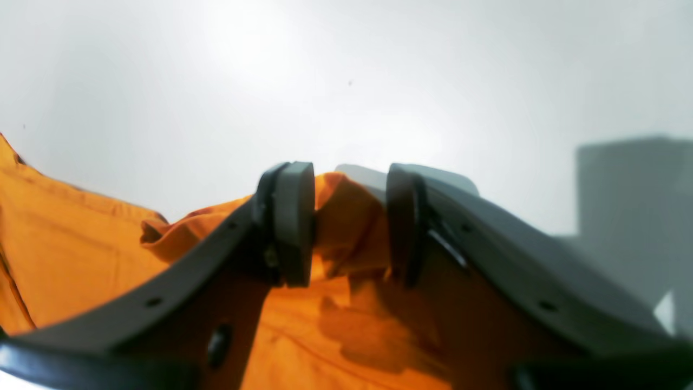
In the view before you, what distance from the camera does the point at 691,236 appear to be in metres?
0.09
